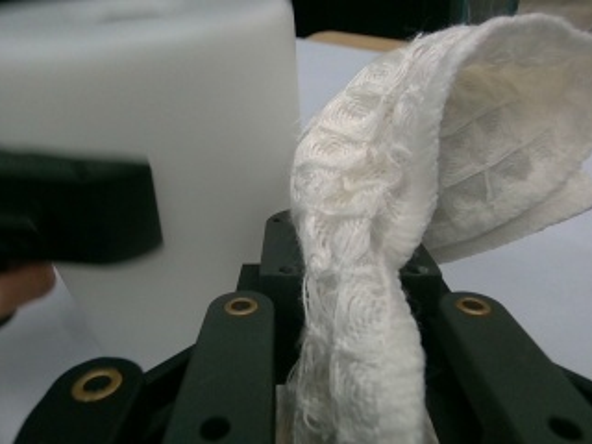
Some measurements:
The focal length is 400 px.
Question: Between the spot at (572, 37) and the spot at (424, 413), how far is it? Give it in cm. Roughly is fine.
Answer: ~9 cm

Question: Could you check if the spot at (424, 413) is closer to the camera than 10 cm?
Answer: yes

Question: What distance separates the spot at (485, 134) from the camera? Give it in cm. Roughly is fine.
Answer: ~11 cm

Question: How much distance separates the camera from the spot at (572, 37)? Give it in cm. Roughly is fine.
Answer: ~9 cm

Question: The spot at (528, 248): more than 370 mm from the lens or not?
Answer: no

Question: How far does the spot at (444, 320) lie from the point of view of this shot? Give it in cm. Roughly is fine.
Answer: ~7 cm

